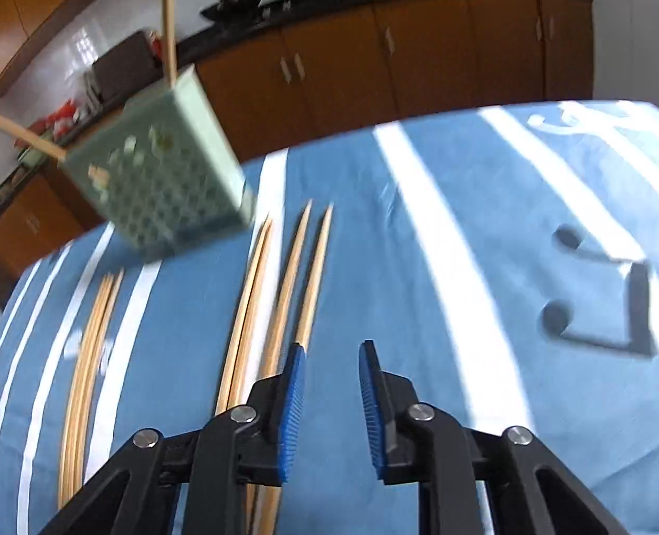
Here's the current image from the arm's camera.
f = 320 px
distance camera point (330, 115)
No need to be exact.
About 1324 mm from the camera.

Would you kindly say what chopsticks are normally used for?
Picking up and eating food

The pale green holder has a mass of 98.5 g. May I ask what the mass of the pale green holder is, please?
The pale green holder has a mass of 98.5 g.

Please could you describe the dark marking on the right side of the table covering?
A musical note

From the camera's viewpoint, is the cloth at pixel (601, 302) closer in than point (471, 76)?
yes

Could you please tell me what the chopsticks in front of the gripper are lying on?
A blue and white tablecloth

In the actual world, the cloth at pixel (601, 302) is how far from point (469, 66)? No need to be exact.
About 1427 mm apart.

